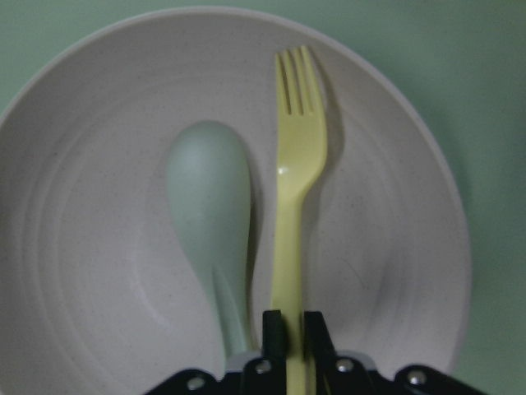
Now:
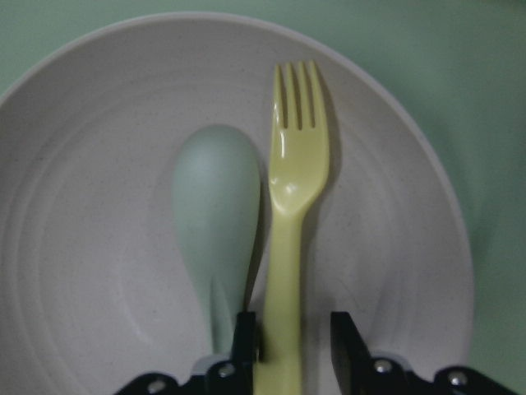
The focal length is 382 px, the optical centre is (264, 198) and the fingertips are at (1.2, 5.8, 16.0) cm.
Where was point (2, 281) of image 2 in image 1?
[24, 272]
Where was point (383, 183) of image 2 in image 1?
[383, 165]
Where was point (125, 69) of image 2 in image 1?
[133, 64]
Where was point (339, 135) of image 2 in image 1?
[341, 121]
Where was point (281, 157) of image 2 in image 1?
[286, 141]
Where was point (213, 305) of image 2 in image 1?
[217, 291]
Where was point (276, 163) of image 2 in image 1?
[280, 149]
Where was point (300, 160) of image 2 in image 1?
[302, 143]
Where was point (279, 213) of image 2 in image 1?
[281, 196]
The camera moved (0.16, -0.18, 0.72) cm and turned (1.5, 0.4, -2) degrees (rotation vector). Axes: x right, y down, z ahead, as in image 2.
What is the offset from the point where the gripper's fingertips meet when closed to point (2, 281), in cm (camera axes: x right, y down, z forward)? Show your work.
In image 1: (24, 272)
Lens distortion: small, but there's too little parallax to triangulate reliably
Depth: about 15.7 cm
Right of the camera = (x - centre x) * depth / focal length = (2 - 264) * 15.7 / 382 = -10.8 cm
Down from the camera = (y - centre y) * depth / focal length = (281 - 198) * 15.7 / 382 = 3.4 cm
Offset = (right, down, depth) - fingertips = (-10.8, 3.4, 15.7) - (1.2, 5.8, 16.0) = (-12.0, -2.4, -0.3) cm
Between the fingers? no
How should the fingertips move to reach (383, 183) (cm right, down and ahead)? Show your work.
In image 1: (383, 165)
Lens distortion: small
With the camera's turn undone = (383, 165) rotated by (-1.5, -0.4, 2) degrees = (381, 179)
Disparity in y = 179 - 183 = -4 px, too small to triangulate
Depth: about 14.4 cm
Right of the camera = (x - centre x) * depth / focal length = (383 - 264) * 14.4 / 382 = 4.5 cm
Down from the camera = (y - centre y) * depth / focal length = (183 - 198) * 14.4 / 382 = -0.6 cm
Offset = (right, down, depth) - fingertips = (4.5, -0.6, 14.4) - (1.2, 5.8, 16.0) = (3.3, -6.4, -1.6) cm
Between the fingers? no
